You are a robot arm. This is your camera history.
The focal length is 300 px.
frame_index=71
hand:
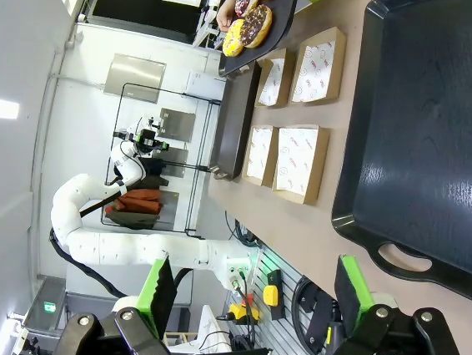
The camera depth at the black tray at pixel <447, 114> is 30cm.
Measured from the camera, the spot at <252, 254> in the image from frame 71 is 104cm away.
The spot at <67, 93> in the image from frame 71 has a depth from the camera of 348cm.
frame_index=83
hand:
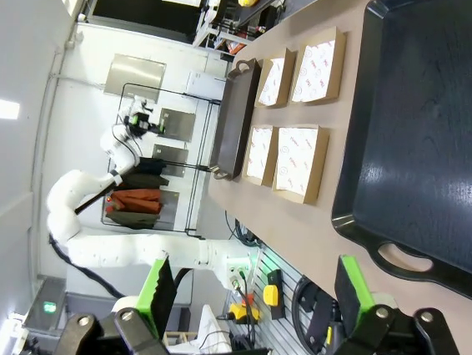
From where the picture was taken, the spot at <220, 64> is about 411cm away.
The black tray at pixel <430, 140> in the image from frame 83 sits 32cm from the camera.
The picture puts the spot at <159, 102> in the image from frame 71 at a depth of 393cm.
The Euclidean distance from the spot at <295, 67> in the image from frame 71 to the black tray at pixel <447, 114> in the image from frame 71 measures 45cm.
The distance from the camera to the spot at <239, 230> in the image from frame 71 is 108cm.
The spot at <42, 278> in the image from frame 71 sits 355cm from the camera.
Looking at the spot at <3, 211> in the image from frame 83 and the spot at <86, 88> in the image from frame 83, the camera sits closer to the spot at <3, 211> in the image from frame 83.
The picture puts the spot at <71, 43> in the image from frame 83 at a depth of 331cm.
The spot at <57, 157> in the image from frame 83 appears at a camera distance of 355cm.
